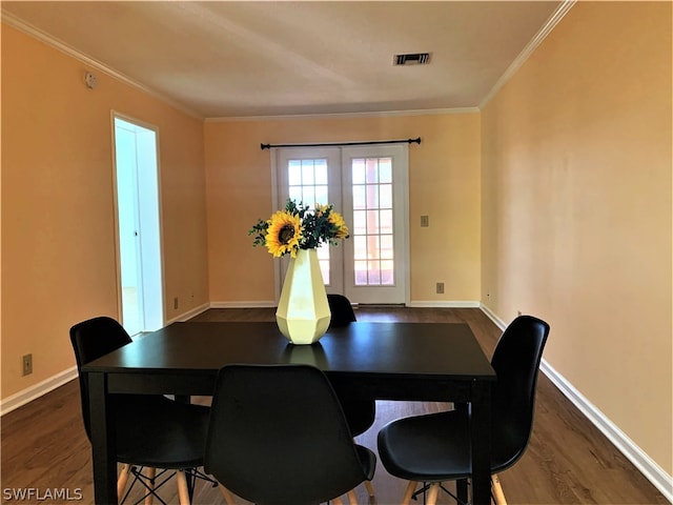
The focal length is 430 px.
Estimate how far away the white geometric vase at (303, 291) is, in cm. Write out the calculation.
Edges: (298, 251), (316, 342)
True size: about 31.3 cm
Size in pixels = sqrt((316 - 298)^2 + (342 - 251)^2) = 93 px
Distance from the camera = focal length * true size / size in pixels = 430 * 31.3 / 93 = 144.7 cm
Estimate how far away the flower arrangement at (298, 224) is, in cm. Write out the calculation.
Edges: (253, 244), (343, 217)
True size: about 31.9 cm
Size in pixels = sqrt((343 - 253)^2 + (244 - 217)^2) = 94 px
Distance from the camera = focal length * true size / size in pixels = 430 * 31.9 / 94 = 145.9 cm
